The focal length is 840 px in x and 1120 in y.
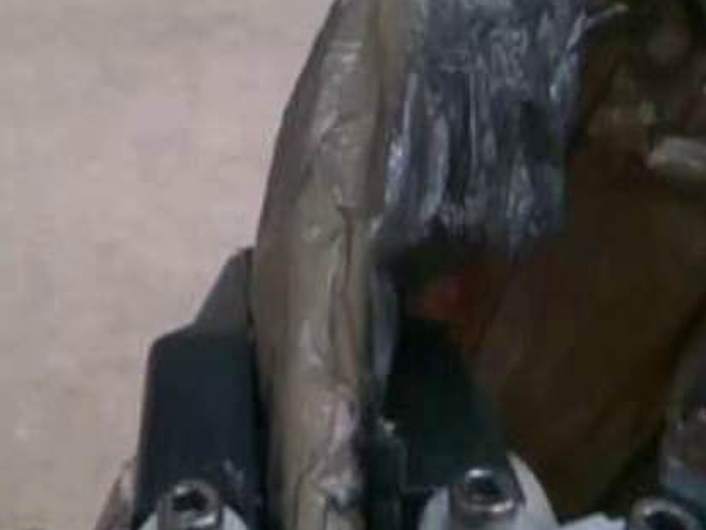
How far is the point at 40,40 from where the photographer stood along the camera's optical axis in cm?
79.5

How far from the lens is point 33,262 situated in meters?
0.604

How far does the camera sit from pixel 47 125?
28.07 inches

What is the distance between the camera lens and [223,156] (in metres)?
0.744

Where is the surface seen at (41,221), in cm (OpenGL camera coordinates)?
(-24.8, 2.6, -63.7)

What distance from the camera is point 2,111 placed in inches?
27.87

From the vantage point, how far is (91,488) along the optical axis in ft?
1.631

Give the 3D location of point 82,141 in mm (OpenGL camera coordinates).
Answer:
(-239, 83, -712)

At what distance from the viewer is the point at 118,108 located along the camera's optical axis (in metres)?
0.753

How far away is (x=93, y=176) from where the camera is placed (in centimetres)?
68.5

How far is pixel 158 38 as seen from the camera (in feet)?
2.765
